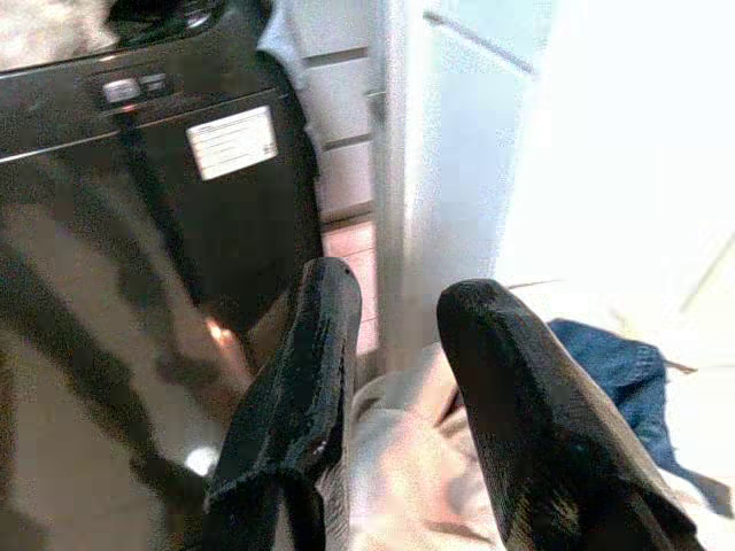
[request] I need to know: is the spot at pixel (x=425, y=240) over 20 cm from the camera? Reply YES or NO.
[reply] YES.
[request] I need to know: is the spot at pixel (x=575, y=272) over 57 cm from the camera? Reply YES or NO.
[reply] NO.
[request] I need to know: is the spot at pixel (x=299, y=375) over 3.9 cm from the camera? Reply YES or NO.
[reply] YES.
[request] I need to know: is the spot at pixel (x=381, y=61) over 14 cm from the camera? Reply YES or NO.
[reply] YES.
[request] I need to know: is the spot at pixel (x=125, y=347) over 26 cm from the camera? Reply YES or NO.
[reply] YES.
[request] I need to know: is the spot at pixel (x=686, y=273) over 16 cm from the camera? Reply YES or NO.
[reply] YES.
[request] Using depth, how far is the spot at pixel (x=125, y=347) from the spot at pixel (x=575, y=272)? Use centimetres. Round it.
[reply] Around 40 cm, point to point.
